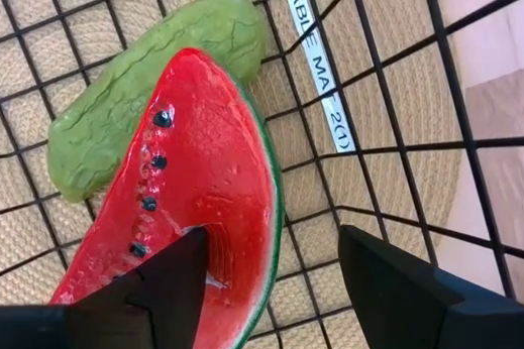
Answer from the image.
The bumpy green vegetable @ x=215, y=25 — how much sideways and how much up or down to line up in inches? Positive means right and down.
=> (-0.8, -2.8)
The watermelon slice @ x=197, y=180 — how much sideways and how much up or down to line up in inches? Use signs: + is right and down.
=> (-1.0, -0.8)
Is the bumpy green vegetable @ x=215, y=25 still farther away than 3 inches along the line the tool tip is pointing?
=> No.
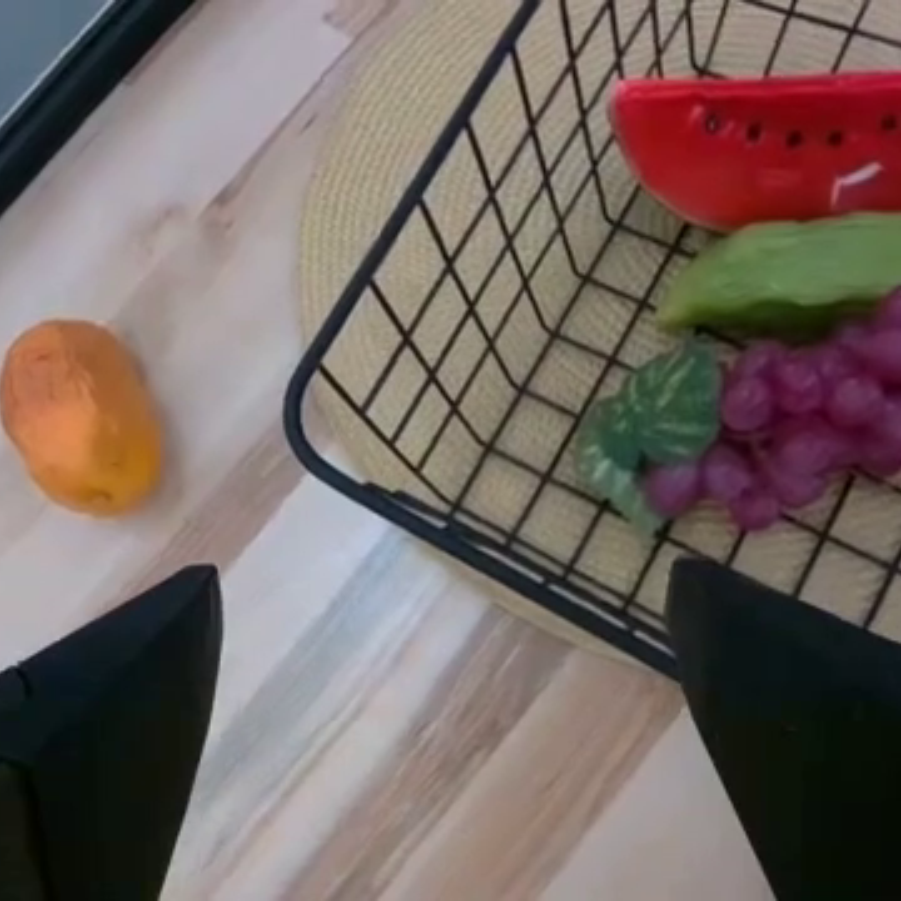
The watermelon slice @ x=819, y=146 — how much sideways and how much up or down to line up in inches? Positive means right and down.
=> (6.0, -2.5)
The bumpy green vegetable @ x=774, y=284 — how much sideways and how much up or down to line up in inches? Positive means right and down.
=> (5.4, -0.6)
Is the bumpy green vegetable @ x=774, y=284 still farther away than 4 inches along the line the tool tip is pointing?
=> Yes.
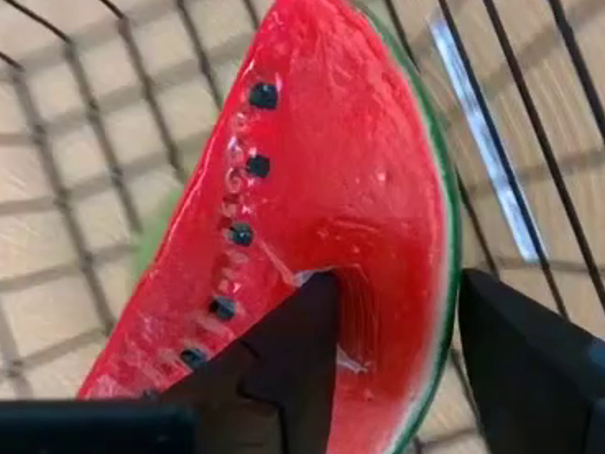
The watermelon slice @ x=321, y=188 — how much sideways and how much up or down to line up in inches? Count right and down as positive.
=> (-0.6, -0.8)
